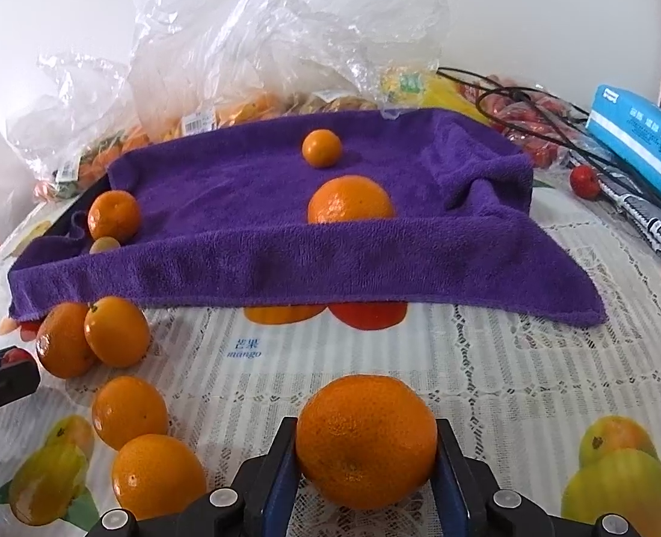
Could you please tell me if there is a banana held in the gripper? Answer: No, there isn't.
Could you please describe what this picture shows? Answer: A gripper holds an orange fruit above a table with a patterned cover, with more orange fruits nearby, a purple cloth and clear plastic bags behind.
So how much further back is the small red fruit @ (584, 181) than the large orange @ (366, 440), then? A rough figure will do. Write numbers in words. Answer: fifteen centimetres
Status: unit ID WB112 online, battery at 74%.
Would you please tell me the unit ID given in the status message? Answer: WB112
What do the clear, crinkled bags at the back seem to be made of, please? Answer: Thin transparent plastic
